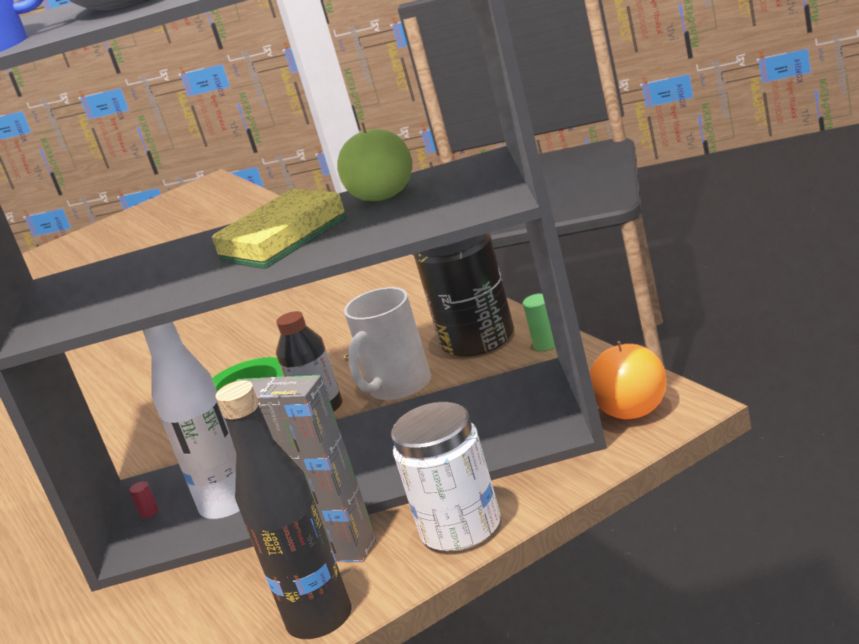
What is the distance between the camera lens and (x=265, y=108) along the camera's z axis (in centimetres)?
391.3

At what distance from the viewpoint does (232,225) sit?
119.4 centimetres

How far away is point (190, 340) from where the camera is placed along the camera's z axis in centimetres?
170.6

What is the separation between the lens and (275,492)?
102.5 centimetres

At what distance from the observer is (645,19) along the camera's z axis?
3664mm

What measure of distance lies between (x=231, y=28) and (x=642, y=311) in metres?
1.831

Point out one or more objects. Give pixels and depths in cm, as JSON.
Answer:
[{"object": "jar", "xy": [445, 476], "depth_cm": 110.0}]

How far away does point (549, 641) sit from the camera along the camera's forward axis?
2114mm

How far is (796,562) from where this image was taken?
2.132 meters

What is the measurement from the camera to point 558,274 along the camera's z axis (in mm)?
1144

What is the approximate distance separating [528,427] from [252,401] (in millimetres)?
360

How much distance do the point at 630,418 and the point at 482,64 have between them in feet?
5.357

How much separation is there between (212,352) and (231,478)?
41.7cm

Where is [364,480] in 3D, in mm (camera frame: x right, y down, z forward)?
(-64, 157, 1266)

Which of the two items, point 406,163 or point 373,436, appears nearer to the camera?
point 406,163

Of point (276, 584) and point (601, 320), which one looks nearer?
point (276, 584)

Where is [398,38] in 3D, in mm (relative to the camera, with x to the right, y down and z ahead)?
(-93, -835, 3766)

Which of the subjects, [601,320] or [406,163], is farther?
[601,320]
